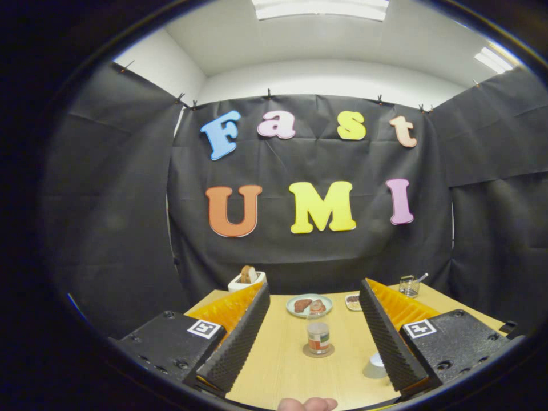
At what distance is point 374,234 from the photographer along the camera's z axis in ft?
2.97

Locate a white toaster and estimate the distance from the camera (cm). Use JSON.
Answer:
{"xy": [246, 279], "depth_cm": 72.4}

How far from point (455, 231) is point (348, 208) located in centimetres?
82.5

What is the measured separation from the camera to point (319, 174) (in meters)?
1.02

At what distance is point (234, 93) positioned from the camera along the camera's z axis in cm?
130.7

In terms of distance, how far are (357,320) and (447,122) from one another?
1580 millimetres

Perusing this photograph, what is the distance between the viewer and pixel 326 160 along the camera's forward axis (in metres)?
1.03

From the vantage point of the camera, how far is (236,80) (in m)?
1.38

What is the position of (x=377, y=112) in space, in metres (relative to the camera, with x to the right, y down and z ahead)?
(0.706, -0.811, 1.061)

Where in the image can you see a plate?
(309, 306)

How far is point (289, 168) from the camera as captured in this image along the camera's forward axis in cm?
103.6

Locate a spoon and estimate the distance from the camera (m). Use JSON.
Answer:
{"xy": [423, 277], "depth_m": 0.563}

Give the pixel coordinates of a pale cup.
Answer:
(375,366)

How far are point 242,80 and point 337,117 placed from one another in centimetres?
103.2

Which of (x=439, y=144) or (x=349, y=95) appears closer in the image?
(x=439, y=144)

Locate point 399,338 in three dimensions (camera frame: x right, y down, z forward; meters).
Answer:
(0.053, 0.072, 0.049)

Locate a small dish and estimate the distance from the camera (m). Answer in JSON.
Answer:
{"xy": [351, 301], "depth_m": 0.682}

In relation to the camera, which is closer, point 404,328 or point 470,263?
point 404,328

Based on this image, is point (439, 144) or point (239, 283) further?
point (439, 144)

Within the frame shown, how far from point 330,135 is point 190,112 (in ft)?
3.51

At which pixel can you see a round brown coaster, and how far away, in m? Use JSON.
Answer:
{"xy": [329, 352], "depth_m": 0.374}

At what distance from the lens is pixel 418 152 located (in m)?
0.95

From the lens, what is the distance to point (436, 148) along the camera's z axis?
92.1 centimetres
